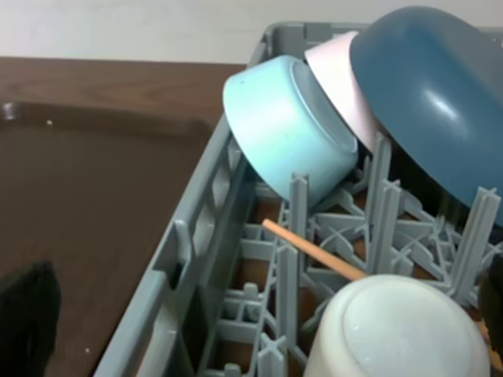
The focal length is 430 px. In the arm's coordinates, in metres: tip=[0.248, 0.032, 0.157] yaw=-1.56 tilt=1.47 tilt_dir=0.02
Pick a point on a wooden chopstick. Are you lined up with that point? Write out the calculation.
Wooden chopstick: at (303, 245)
Going straight down, the gripper lands: below the picture
Offset right in the picture ≈ 0.015 m
Offset up in the picture ≈ 0.089 m
Picture right, in the arm's axes = (cos(yaw), sin(yaw)) = (cos(-1.56), sin(-1.56)) = (0.011, -1.000)
Picture up, in the arm's axes = (-sin(yaw), cos(yaw)) = (1.000, 0.011)
Move = offset right × picture right + offset up × picture up = 0.015 × (0.011, -1.000) + 0.089 × (1.000, 0.011) = (0.089, -0.014) m
New position = tip + move = (0.248, 0.032) + (0.089, -0.014) = (0.337, 0.018) m
Distance to move = √(0.089² + (-0.014)²) = 0.090 m
Lined up (within 0.02 m)? 0.090 ≥ 0.02, so no
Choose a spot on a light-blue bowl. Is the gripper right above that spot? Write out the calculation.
Light-blue bowl: at (295, 138)
Going straight down, the gripper lands: below the picture
Offset right in the picture ≈ 0.016 m
Offset up in the picture ≈ 0.182 m
Picture right, in the arm's axes = (cos(yaw), sin(yaw)) = (cos(-1.56), sin(-1.56)) = (0.011, -1.000)
Picture up, in the arm's axes = (-sin(yaw), cos(yaw)) = (1.000, 0.011)
Move = offset right × picture right + offset up × picture up = 0.016 × (0.011, -1.000) + 0.182 × (1.000, 0.011) = (0.182, -0.014) m
New position = tip + move = (0.248, 0.032) + (0.182, -0.014) = (0.430, 0.018) m
Distance to move = √(0.182² + (-0.014)²) = 0.183 m
Lined up (within 0.02 m)? 0.183 ≥ 0.02, so no
